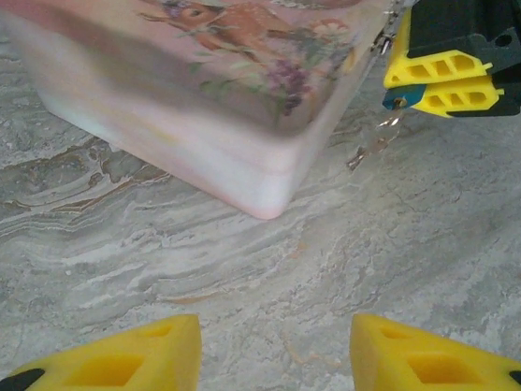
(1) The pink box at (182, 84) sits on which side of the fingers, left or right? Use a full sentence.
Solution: To line up with the pink box at (182, 84), the gripper must shift left.
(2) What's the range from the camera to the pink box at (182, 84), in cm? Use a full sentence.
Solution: Seen from the camera, the pink box at (182, 84) lies at a depth of 15.5 centimeters.
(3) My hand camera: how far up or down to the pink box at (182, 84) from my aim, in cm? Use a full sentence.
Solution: Looking through the wrist camera, the vertical separation between the gripper's forward line and the pink box at (182, 84) is 4.8 centimeters up.
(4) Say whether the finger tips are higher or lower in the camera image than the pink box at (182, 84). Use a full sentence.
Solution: In the camera image, the finger tips appear lower than the pink box at (182, 84).
